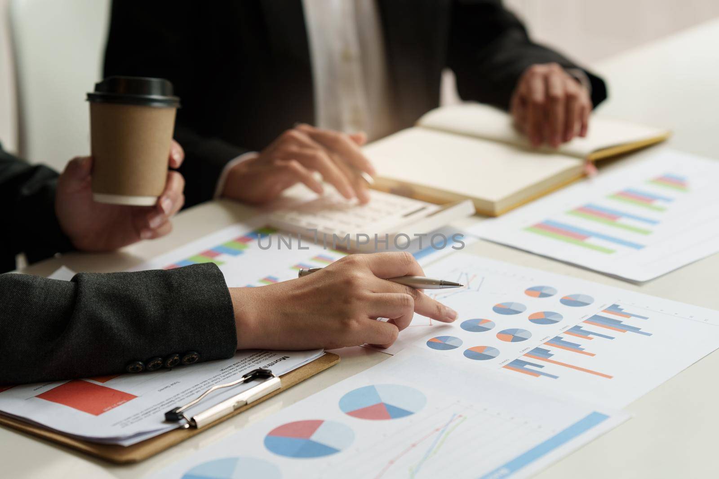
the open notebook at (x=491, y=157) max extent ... 31 cm
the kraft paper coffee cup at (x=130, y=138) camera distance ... 95 cm
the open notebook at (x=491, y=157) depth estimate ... 118 cm
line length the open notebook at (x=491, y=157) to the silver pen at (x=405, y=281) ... 35 cm
